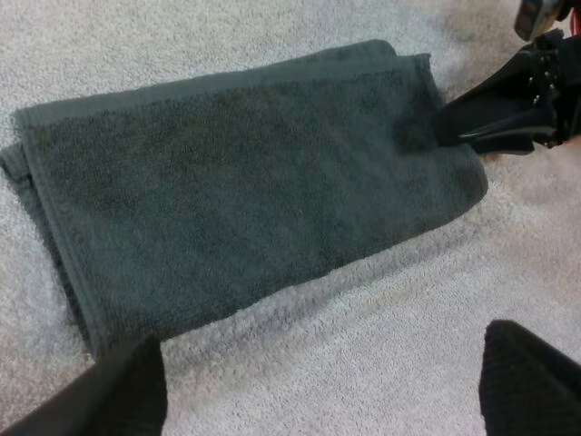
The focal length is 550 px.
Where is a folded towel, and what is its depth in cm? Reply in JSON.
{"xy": [237, 173], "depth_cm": 33.4}
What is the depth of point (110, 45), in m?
0.323
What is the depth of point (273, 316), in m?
0.320
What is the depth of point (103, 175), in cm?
30.0
